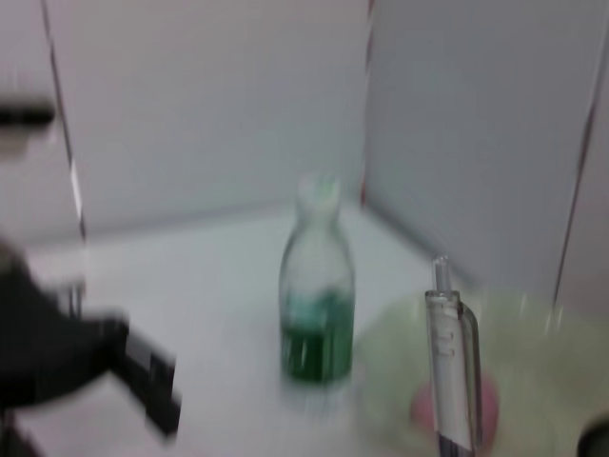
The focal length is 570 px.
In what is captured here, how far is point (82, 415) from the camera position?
467mm

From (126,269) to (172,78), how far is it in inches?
9.62

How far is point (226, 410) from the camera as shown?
472 millimetres

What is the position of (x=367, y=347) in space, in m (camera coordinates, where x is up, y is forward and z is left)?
(-0.093, 0.460, -0.046)

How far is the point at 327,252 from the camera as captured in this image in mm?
417

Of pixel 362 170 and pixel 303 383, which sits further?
pixel 362 170

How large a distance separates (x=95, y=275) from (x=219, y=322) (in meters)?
0.184

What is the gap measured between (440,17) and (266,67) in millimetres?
234

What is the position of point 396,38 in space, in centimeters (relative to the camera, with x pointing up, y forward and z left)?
(24.2, 73.2, -10.8)

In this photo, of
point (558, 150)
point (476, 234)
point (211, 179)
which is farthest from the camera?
point (211, 179)

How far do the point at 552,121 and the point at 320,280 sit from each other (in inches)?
10.14

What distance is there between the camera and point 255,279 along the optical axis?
26.15 inches

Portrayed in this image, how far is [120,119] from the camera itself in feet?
2.372

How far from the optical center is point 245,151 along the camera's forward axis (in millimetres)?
800

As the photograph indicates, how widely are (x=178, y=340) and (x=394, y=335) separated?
211mm

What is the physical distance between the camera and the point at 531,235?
551 mm

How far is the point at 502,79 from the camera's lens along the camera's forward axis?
558mm

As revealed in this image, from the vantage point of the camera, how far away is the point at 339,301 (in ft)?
1.397

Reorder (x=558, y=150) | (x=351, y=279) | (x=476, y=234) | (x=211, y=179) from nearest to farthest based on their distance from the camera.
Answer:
(x=351, y=279) < (x=558, y=150) < (x=476, y=234) < (x=211, y=179)

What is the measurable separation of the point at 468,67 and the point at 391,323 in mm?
291

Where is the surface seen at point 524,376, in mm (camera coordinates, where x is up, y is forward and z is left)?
(-125, 496, -183)

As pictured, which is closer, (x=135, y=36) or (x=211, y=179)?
(x=135, y=36)

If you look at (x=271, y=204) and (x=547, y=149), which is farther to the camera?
(x=271, y=204)
